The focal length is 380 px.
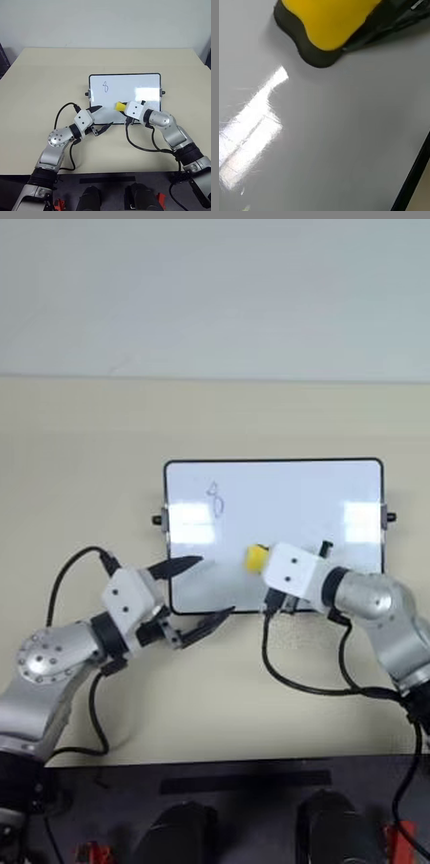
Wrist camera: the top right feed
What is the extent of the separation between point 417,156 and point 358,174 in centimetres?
2.8

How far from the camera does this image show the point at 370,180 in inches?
5.92

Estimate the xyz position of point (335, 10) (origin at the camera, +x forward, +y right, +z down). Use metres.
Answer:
(0.158, 0.005, -0.041)

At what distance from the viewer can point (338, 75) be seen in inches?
6.69

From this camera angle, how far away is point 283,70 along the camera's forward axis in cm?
16.4

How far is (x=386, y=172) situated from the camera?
15.4 cm

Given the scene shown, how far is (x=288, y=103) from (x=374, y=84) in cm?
4.1

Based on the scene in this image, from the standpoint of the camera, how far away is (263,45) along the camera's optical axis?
0.17 metres

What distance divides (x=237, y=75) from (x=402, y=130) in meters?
0.07

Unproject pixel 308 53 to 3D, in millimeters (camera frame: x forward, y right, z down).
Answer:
(162, -7, -22)

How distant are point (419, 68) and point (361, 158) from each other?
0.190ft

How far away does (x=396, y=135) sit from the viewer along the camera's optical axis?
16.3 cm

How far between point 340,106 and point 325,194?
0.128 feet

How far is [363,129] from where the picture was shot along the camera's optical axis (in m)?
0.16

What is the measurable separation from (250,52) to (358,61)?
0.05 meters

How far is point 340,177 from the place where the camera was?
0.485 feet

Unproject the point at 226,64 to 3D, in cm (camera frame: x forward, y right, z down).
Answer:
(15.8, -4.2, -1.8)

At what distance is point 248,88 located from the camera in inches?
6.14
